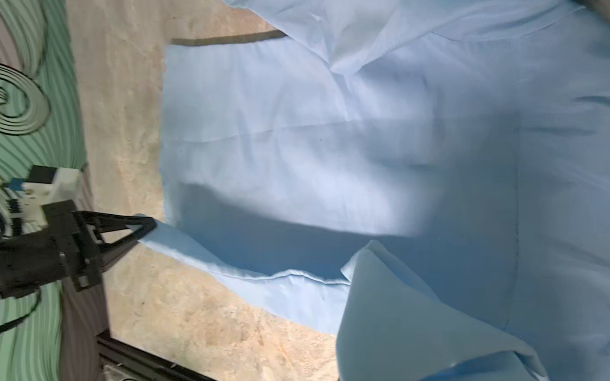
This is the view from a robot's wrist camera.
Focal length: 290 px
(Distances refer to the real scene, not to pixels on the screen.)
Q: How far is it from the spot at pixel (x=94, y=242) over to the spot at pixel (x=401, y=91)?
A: Somewhere around 393 mm.
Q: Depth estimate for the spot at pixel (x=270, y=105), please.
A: That's 419 mm.
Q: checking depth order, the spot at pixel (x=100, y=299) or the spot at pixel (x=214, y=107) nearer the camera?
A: It looks like the spot at pixel (x=214, y=107) is nearer.
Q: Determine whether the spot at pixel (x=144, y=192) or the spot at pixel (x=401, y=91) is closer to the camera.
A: The spot at pixel (x=401, y=91) is the nearer one.
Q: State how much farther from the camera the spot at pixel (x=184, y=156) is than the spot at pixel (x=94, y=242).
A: It's 134 mm deeper.
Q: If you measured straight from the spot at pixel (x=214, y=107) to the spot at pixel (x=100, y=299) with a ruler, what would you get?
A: Just about 565 mm.
